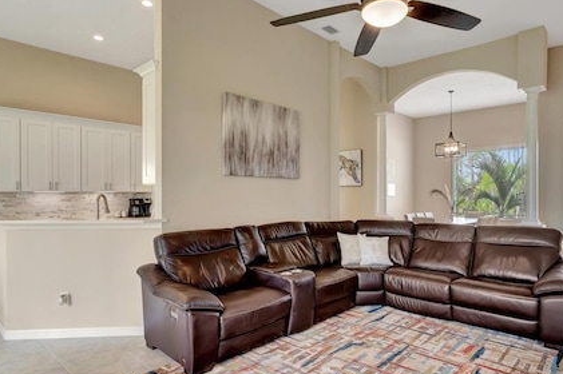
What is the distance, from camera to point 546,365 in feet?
8.44

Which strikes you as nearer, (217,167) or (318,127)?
(217,167)

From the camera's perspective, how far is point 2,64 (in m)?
5.47

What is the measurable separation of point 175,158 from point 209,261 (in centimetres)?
108

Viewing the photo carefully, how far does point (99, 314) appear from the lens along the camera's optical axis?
11.5 feet

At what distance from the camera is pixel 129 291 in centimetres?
354

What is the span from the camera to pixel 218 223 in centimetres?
406

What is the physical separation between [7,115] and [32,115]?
284mm

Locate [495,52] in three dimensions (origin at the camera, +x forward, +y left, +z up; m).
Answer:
(5.06, -3.17, 1.98)

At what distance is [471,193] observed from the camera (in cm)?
845

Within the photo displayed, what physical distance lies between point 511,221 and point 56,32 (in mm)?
7350

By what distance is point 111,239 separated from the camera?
11.6 feet

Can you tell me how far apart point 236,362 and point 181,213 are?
62.1 inches

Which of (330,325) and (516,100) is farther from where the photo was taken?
(516,100)

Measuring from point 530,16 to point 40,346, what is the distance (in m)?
6.43

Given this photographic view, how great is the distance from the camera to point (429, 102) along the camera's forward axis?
8054 mm

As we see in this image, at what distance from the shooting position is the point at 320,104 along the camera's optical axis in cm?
534

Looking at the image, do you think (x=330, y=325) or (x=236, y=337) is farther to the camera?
(x=330, y=325)

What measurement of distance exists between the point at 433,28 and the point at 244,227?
3708 millimetres

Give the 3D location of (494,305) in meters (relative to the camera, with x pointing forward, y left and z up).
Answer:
(3.19, -2.02, -1.13)

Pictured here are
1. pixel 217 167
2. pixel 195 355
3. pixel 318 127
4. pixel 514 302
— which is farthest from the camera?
pixel 318 127

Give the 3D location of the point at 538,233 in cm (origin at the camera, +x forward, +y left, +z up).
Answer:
(373, -287, -52)

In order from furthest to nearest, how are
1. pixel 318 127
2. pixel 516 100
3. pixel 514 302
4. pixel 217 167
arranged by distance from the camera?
pixel 516 100 → pixel 318 127 → pixel 217 167 → pixel 514 302
